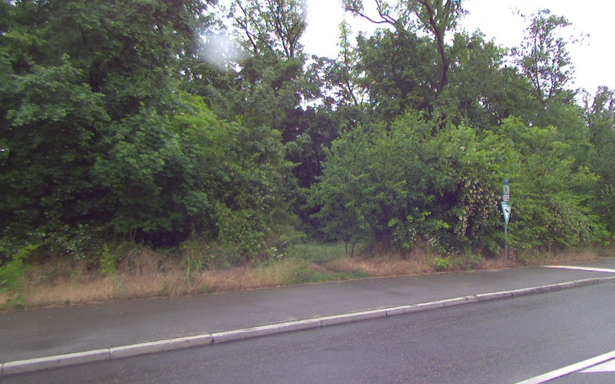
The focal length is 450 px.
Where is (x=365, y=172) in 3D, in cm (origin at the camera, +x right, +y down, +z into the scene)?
(171, -54, 1290)

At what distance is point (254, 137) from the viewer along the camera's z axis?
13.7 meters

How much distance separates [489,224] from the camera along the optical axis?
586 inches

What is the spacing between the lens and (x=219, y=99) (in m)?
13.0

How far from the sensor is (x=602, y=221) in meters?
19.0

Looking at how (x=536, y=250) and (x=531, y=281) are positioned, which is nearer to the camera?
(x=531, y=281)

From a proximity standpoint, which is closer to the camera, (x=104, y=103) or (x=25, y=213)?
(x=25, y=213)

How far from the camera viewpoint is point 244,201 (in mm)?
12690

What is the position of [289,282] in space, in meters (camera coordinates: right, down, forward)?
(-0.41, 2.14, 11.02)

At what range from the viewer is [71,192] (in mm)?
11478

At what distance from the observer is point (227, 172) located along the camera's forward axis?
12.5 metres

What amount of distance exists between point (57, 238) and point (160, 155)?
3014 mm

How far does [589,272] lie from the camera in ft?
35.7

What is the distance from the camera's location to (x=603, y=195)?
19166 millimetres

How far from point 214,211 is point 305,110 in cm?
1652

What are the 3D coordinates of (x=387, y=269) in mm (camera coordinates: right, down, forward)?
(2281, 2106, 12417)

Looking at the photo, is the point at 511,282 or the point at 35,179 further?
the point at 35,179

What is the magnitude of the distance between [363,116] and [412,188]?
1659 cm

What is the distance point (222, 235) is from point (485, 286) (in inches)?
264

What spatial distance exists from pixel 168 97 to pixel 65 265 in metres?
5.21

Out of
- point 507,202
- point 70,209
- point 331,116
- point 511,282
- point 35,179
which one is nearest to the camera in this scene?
point 511,282

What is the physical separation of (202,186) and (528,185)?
12.7 m

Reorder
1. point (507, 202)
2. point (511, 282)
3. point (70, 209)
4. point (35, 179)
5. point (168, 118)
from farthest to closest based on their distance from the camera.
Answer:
point (507, 202) → point (168, 118) → point (70, 209) → point (35, 179) → point (511, 282)
